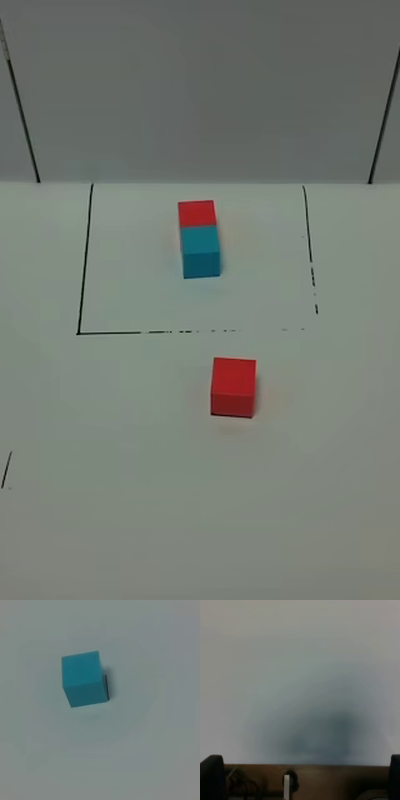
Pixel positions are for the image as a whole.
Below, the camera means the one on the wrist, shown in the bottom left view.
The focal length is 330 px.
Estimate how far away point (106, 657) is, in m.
0.424
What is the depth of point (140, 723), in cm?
36.6
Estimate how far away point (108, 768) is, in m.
0.345
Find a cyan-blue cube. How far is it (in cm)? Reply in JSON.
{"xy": [84, 679], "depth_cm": 36.1}
